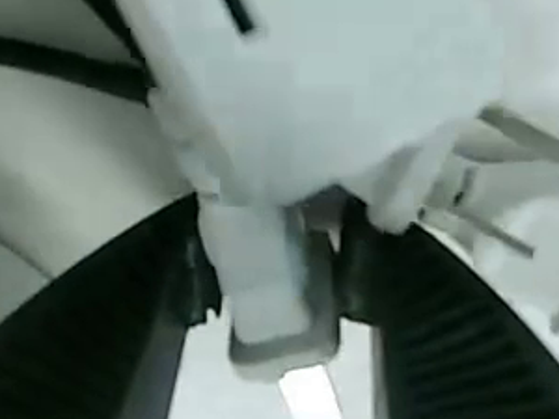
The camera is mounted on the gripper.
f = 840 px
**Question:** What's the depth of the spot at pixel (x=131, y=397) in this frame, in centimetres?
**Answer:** I'd estimate 9.6 centimetres.

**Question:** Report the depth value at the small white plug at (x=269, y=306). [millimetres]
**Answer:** Looks like 121 millimetres.

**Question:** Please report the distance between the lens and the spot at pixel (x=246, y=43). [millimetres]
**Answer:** 98 millimetres.

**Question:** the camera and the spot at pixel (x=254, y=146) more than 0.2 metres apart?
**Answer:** nope

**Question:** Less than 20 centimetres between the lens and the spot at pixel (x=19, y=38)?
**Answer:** yep

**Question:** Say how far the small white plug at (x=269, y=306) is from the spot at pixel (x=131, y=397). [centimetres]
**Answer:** Estimated: 3.0 centimetres.

